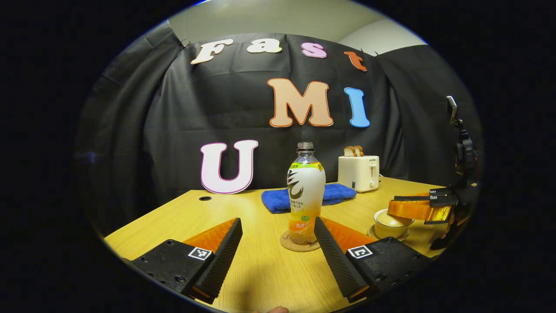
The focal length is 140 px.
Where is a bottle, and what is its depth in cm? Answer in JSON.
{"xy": [305, 195], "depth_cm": 20.3}
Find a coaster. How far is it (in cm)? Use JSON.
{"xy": [296, 247], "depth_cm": 21.1}
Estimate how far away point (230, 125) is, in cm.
69.9
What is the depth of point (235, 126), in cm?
70.3
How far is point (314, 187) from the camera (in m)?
0.200
